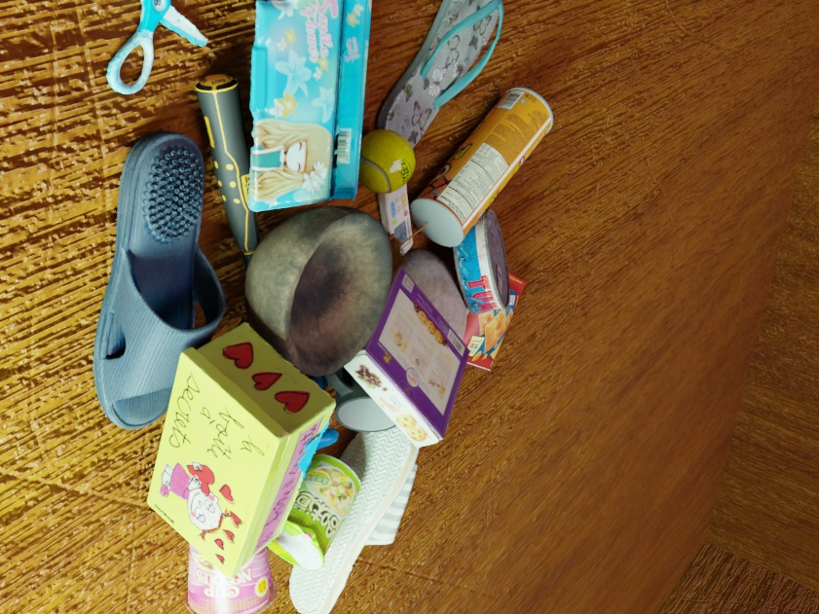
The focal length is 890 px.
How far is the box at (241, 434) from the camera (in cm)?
81.2
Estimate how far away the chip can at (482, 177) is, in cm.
109.6
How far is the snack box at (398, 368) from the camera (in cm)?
98.5
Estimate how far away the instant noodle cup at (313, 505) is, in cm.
104.0
